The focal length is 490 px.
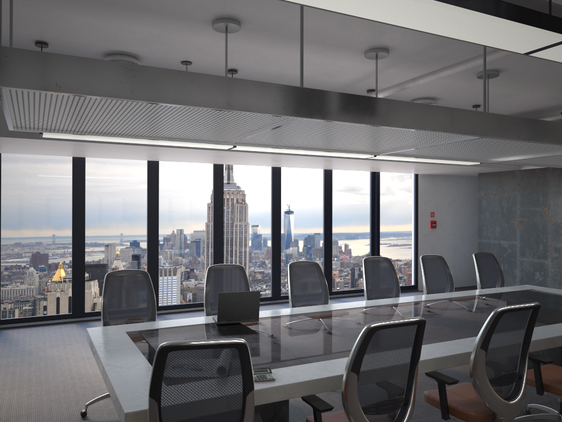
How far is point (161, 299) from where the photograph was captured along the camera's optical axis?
820 centimetres

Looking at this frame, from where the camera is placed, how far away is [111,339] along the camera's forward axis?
3648 millimetres

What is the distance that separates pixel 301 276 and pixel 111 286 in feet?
6.49

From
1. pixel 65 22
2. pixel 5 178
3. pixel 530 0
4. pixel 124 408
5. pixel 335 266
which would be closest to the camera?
pixel 124 408

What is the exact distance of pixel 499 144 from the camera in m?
4.33

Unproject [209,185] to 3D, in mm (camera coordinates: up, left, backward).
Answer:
(450, 1263, -8584)

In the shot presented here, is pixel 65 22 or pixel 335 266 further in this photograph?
pixel 335 266

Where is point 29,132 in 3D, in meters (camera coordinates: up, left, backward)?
(0.89, 2.88, -5.57)

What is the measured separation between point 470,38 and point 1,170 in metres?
7.05

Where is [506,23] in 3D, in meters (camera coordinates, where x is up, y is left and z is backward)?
(0.74, -0.89, -1.92)

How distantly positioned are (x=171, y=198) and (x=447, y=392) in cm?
592

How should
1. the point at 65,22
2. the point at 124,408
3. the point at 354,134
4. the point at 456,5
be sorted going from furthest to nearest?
the point at 65,22, the point at 354,134, the point at 124,408, the point at 456,5

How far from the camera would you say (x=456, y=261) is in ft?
36.6

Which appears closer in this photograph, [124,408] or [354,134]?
[124,408]

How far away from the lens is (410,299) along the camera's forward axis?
5.39 meters

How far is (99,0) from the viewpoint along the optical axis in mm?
3789

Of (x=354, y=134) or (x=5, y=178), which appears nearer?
(x=354, y=134)

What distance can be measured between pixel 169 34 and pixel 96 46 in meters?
0.86

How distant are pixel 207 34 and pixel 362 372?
3335 millimetres

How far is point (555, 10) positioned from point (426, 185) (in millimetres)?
8175

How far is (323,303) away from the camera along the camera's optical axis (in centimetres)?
536

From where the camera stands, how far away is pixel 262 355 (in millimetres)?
3265

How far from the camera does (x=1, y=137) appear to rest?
544 centimetres
